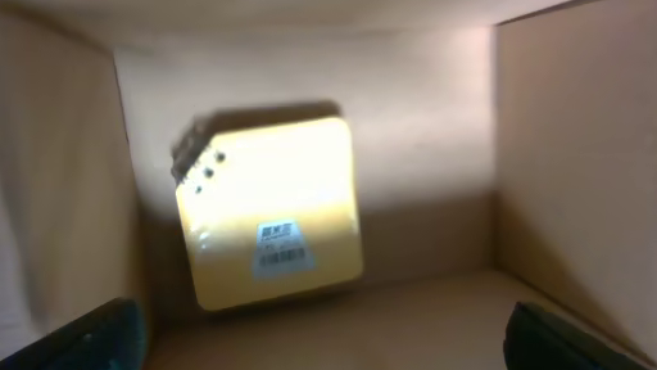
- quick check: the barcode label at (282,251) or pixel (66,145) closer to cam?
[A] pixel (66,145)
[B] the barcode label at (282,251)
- [A]
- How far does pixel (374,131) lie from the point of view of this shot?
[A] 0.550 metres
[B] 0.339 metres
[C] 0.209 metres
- [C]
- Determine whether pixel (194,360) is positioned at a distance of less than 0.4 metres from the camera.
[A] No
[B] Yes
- [B]
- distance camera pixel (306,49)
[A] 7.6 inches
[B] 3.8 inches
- [A]
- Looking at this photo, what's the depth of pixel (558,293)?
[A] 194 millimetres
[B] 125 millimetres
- [A]
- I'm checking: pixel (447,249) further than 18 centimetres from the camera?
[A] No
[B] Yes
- [B]
